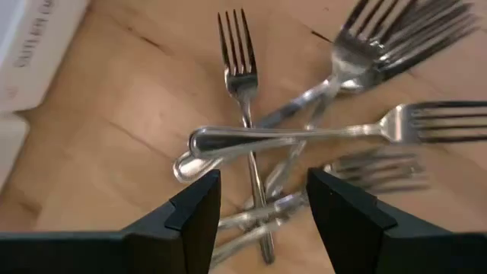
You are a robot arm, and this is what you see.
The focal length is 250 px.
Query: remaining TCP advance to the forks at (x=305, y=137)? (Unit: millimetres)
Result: About 52 mm
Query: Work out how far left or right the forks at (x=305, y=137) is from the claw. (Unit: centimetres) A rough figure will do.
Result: Right by 3 cm
